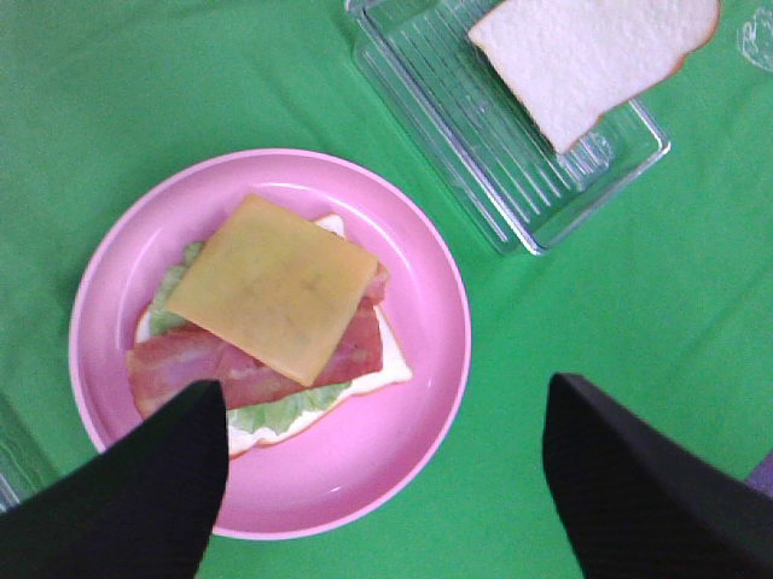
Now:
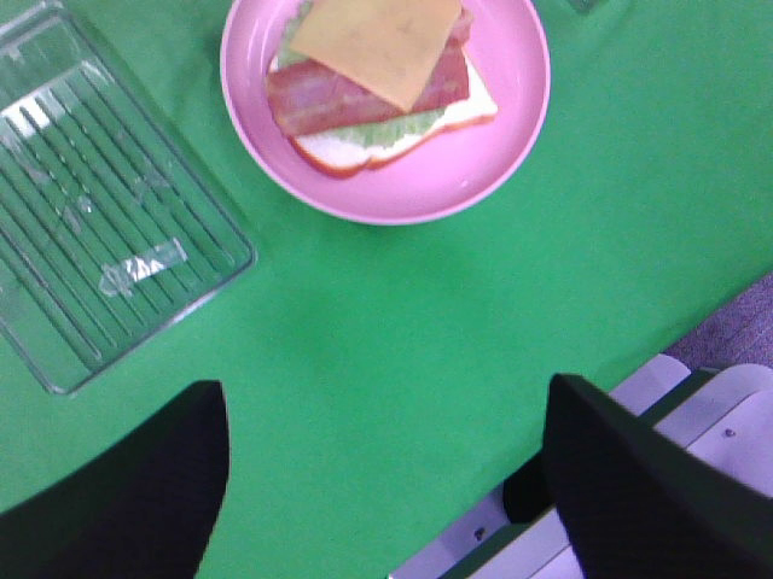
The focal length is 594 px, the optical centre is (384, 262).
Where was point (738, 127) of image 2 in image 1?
[655, 380]
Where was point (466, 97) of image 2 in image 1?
[379, 368]
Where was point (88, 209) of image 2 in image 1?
out of view
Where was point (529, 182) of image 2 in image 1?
[445, 450]
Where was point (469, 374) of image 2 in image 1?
out of view
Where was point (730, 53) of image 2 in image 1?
[645, 300]
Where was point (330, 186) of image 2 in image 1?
hidden
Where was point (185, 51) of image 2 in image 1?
[26, 292]
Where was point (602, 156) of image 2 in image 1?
[522, 416]
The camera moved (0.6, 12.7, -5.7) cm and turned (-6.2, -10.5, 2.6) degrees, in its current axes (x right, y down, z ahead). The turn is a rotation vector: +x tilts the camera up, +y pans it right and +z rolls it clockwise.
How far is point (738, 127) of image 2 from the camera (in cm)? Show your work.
Same point in image 1: (655, 380)
Lens distortion: small
With the camera's turn undone = (655, 380) rotated by (6.2, 10.5, -2.6) degrees = (799, 307)
Disparity in y = 307 - 127 = 180 px
Pixels from centre = 307 - 262 = 45 px
Depth = (focal length * move down - pixels from centre * move ahead) / disparity = (594 * 12.7 - 45 * (-5.7)) / 180 = (7543.8 - (-256.5)) / 180 = 7800.3 / 180 = 43.3 cm
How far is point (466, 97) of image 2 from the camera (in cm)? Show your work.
Same point in image 1: (379, 368)
Lens distortion: small
With the camera's turn undone = (379, 368) rotated by (6.2, 10.5, -2.6) degrees = (492, 301)
Disparity in y = 301 - 97 = 204 px
Pixels from centre = 301 - 262 = 39 px
Depth = (focal length * move down - pixels from centre * move ahead) / disparity = (594 * 12.7 - 39 * (-5.7)) / 204 = (7543.8 - (-222.3)) / 204 = 7766.1 / 204 = 38.1 cm
